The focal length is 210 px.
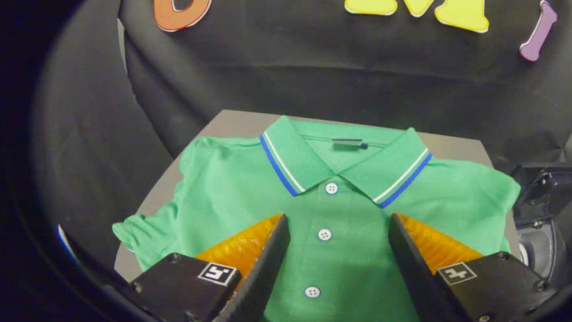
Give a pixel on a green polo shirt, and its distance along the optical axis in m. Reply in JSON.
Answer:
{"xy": [337, 216], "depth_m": 0.149}

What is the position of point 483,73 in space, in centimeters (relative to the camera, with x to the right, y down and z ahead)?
(54.1, -27.9, 33.0)

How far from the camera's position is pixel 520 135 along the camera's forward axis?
1.352 feet

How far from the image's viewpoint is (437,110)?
497 millimetres

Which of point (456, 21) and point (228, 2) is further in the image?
point (228, 2)

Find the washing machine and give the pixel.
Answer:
(543, 216)

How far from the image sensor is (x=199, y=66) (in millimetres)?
570

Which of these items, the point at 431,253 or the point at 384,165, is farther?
the point at 384,165

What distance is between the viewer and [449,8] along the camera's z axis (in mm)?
219

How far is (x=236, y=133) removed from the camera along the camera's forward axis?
0.260 m

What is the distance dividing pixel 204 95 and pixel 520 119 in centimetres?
120.4

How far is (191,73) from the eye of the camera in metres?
0.597

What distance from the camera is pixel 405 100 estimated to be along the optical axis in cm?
49.9

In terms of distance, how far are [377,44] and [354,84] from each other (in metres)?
0.148

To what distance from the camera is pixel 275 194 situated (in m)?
0.173

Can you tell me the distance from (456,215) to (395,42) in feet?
1.509

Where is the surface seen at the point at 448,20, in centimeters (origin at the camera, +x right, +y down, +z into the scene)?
(34.0, -37.0, 24.9)

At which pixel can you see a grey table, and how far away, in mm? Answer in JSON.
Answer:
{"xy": [234, 122], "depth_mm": 281}

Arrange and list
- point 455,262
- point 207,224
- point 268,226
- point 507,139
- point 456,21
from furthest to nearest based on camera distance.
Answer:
point 507,139, point 456,21, point 207,224, point 268,226, point 455,262

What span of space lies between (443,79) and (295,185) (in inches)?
21.35
